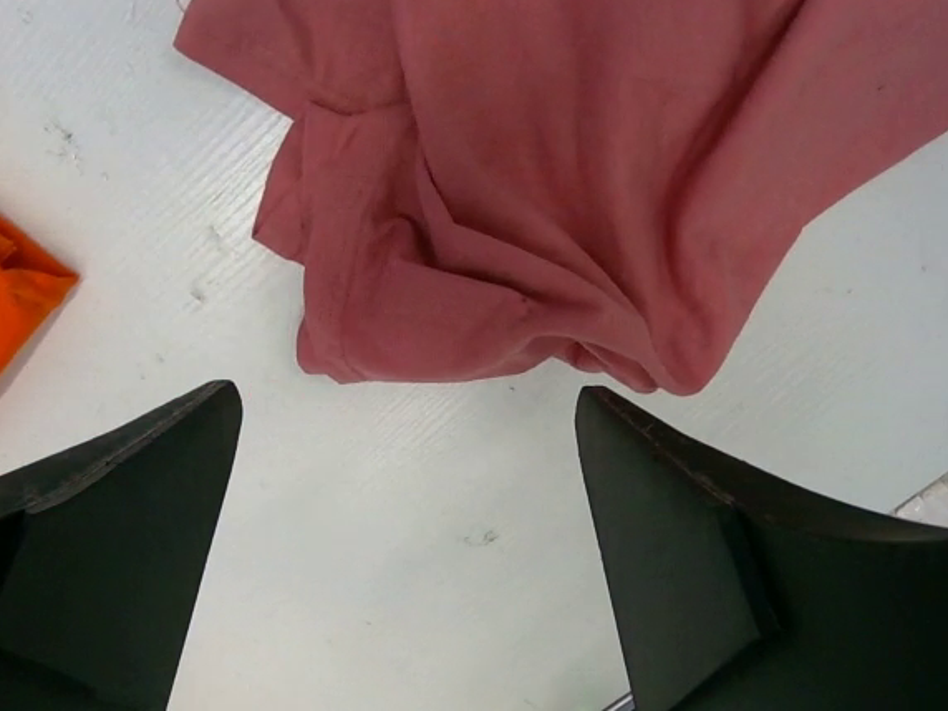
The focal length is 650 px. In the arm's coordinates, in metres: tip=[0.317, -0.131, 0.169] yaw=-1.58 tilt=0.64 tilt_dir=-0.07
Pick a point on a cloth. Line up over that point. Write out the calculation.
Cloth: at (572, 131)
Going straight down, the gripper lands at: (405, 302)
Gap right in the image: about 0.061 m
Gap up in the image: about 0.064 m
Image right, in the arm's axes = (cos(yaw), sin(yaw)) = (cos(-1.58), sin(-1.58)) = (-0.009, -1.000)
Image up, in the arm's axes = (-sin(yaw), cos(yaw)) = (1.000, -0.009)
Move = gap right * image right + gap up * image up = 0.061 * (-0.009, -1.000) + 0.064 * (1.000, -0.009) = (0.063, -0.062) m
Target = tip + move = (0.317, -0.131) + (0.063, -0.062) = (0.380, -0.193) m
Distance to move = sqrt(0.063^2 + (-0.062)^2) = 0.088 m
Lined up before the move (within 0.02 m)? 0.088 >= 0.02, so no
